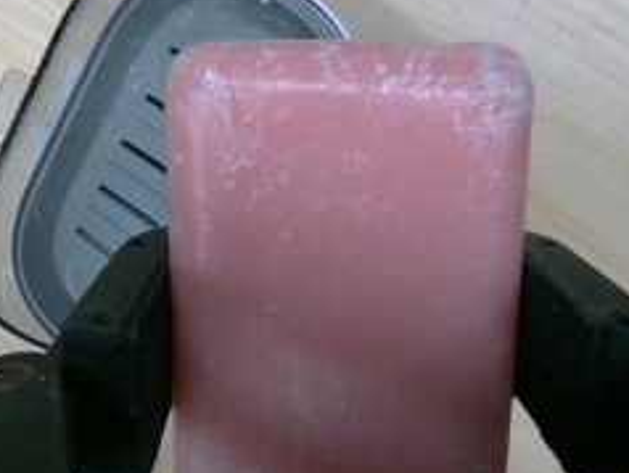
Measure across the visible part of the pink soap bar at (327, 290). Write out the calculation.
Real size: about 4.9 cm
Endpoints: (173, 290), (516, 290)
Size in pixels = 516 - 173 = 343 px
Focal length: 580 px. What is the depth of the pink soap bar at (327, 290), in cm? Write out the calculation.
Depth = focal length * real size / size in pixels = 580 * 4.9 / 343 = 8.3 cm
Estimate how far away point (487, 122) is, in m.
0.075
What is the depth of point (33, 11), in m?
0.209
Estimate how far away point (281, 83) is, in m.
0.075
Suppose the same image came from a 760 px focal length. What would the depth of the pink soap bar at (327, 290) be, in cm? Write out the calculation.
Depth = focal length * real size / size in pixels = 760 * 4.9 / 343 = 10.9 cm
